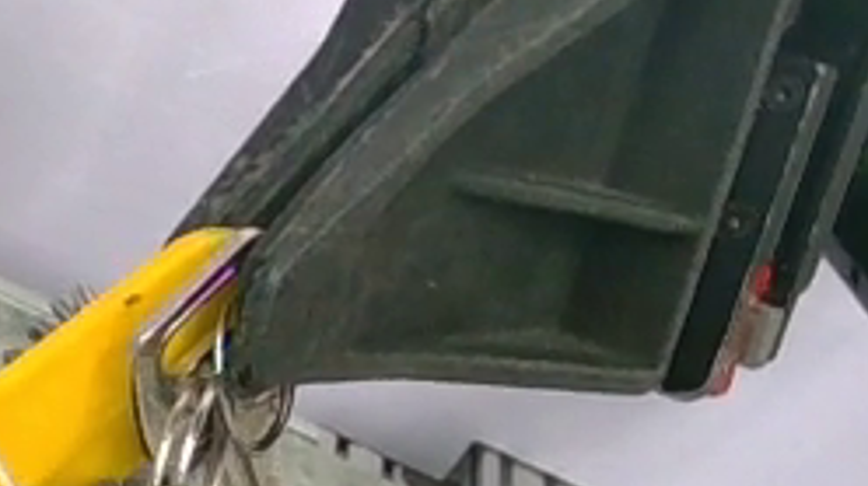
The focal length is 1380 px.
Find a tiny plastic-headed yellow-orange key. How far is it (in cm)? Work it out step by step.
Position in the image: (26, 466)
Edges: (32, 344), (133, 474)
Size in the image = sqrt((133 - 32)**2 + (474 - 344)**2) = 165 px
Real size ~ 1.6 cm
Depth = focal length * real size / size in the image = 1380 * 1.6 / 165 = 13.4 cm
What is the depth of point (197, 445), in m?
0.139
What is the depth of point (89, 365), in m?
0.134
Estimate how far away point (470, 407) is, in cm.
79.6
